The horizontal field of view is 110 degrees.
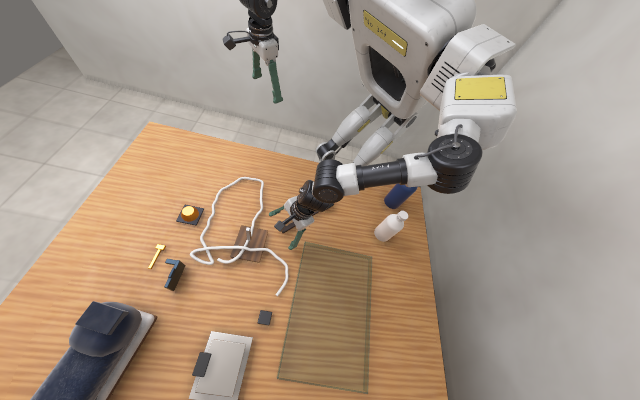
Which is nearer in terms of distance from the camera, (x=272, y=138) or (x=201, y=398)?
(x=201, y=398)

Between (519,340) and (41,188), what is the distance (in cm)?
276.7

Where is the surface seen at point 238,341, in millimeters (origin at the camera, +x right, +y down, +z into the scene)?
(-232, 403, 649)

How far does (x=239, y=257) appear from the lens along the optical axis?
0.769m

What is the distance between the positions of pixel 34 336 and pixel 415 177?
1.021m

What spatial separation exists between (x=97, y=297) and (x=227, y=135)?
1560mm

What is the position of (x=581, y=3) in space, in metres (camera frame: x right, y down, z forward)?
(1.237, -0.929, 1.076)

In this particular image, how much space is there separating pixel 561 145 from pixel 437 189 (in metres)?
0.983

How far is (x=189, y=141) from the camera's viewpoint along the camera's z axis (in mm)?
981

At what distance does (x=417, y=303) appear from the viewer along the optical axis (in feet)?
2.720

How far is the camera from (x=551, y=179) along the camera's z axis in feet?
3.394

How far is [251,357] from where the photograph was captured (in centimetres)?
65.0

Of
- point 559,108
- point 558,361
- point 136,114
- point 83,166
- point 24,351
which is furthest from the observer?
point 136,114

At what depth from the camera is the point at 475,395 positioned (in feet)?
3.804

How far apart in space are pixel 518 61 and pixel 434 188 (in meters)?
1.470

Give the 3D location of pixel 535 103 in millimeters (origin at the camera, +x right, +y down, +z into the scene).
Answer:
(1128, -505, 1192)

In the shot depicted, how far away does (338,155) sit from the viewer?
2108mm

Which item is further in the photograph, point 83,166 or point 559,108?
point 83,166

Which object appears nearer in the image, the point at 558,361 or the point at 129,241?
the point at 129,241

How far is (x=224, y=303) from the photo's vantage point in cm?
70.4

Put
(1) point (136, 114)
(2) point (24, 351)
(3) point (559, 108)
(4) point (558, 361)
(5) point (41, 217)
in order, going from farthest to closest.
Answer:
(1) point (136, 114), (5) point (41, 217), (3) point (559, 108), (4) point (558, 361), (2) point (24, 351)

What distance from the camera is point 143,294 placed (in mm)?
673

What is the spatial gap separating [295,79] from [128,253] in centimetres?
152.6
